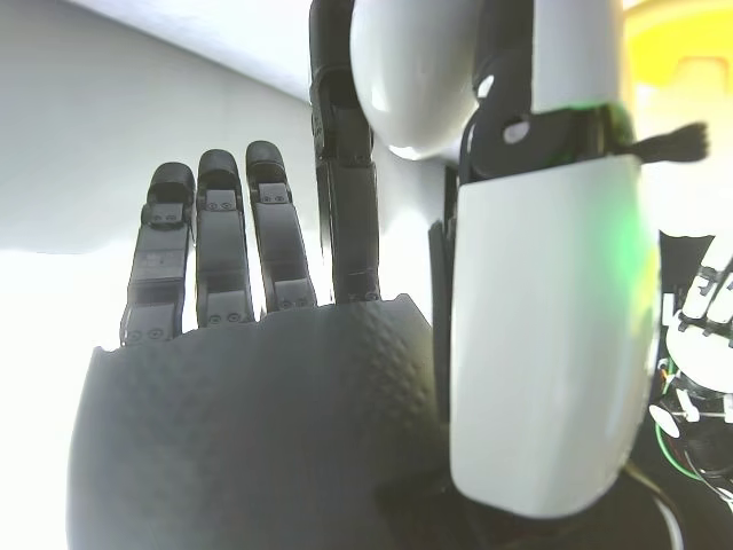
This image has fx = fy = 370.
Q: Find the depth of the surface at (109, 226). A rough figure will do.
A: 24 centimetres.
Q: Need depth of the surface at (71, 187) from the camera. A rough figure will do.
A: 22 centimetres.
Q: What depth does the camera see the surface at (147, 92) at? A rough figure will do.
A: 24 centimetres.
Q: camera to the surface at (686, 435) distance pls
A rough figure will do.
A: 50 centimetres.
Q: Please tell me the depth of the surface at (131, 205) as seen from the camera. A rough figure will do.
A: 25 centimetres.
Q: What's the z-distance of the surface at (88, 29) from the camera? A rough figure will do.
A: 22 centimetres.
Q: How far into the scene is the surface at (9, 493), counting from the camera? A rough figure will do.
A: 21 centimetres.
